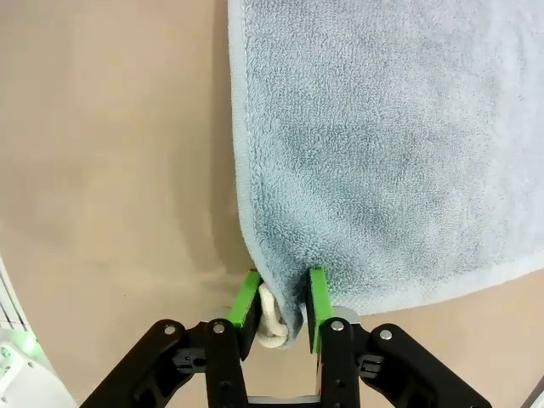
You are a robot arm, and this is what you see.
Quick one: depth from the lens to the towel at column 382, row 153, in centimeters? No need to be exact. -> 13 cm
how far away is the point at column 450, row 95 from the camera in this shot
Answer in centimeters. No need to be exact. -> 13 cm
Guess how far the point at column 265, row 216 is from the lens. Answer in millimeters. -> 131 mm
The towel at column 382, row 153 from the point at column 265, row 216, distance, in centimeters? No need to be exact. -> 6 cm
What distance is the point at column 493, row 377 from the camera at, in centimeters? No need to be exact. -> 23 cm
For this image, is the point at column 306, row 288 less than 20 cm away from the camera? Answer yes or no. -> Yes
